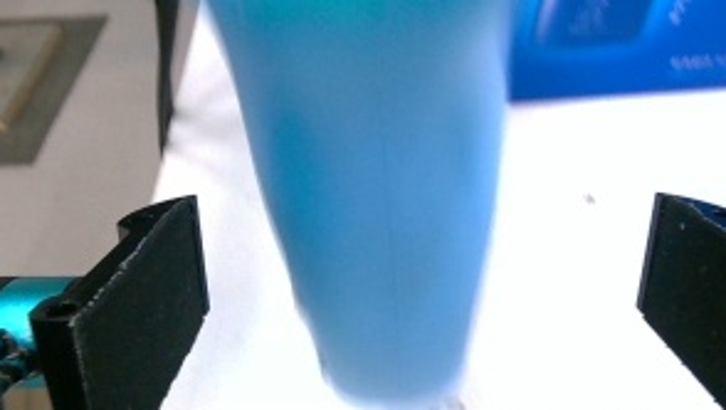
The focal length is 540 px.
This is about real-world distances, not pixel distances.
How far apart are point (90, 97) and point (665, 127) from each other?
4.815 feet

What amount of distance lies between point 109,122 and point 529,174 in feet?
4.302

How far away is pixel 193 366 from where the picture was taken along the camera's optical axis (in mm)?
262

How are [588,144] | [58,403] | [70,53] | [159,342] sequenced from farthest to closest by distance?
[70,53]
[588,144]
[159,342]
[58,403]

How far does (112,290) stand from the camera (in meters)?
0.071

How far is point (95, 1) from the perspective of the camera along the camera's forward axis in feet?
5.733

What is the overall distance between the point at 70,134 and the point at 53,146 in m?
0.052

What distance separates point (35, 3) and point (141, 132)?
825 mm

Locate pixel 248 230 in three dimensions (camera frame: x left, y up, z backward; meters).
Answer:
(0.065, -0.015, -0.308)

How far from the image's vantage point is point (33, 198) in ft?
4.049

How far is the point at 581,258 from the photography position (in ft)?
0.940

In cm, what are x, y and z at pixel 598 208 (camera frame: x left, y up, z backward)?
(-13.5, -0.2, -30.5)

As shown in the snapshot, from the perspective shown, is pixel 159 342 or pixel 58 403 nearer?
pixel 58 403

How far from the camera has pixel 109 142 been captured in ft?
4.385

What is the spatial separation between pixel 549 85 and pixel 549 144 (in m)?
0.043

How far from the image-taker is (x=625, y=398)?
24.1 cm

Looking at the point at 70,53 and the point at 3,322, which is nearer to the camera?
the point at 3,322

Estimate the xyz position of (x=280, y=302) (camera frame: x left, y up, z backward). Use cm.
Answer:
(4.3, -5.0, -28.0)

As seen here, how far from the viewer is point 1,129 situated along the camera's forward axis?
1.385m

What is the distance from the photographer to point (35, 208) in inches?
47.93

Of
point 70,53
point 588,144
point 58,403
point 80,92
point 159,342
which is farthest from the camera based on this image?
point 70,53

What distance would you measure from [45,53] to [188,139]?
1.513 m

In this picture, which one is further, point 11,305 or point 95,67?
point 95,67
